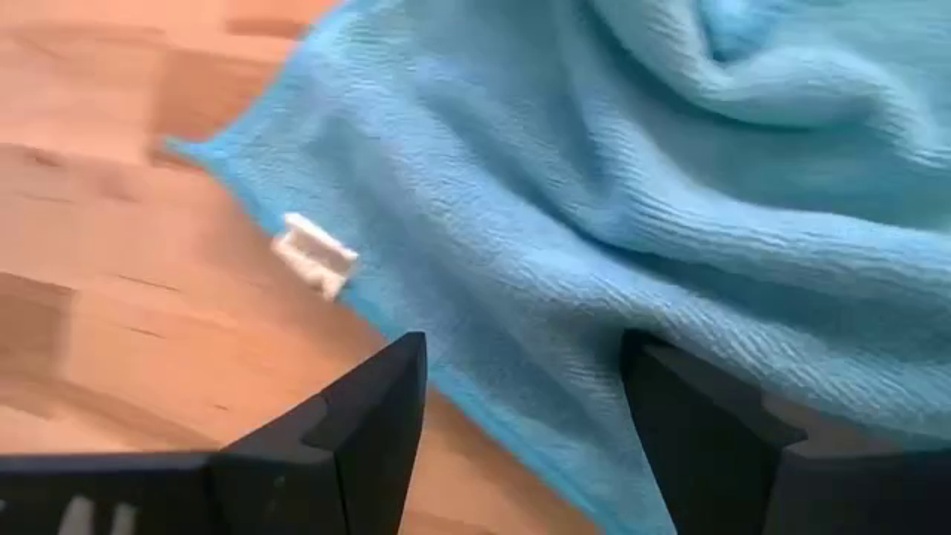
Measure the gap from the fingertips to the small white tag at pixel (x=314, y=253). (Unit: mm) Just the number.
64

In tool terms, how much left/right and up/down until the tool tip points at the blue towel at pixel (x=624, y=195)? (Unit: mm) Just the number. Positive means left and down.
-19, -35

